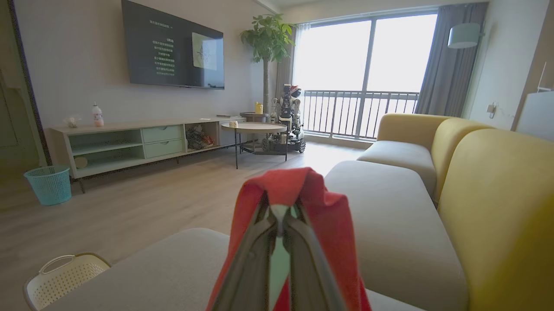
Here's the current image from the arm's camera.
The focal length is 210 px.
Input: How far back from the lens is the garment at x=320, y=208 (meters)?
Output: 0.101
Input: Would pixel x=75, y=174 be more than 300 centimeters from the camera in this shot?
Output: no
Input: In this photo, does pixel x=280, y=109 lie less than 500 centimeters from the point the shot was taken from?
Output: yes
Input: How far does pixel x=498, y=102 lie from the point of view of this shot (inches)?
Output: 63.7
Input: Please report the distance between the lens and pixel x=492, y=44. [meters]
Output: 2.008
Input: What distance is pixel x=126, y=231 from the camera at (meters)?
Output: 1.227
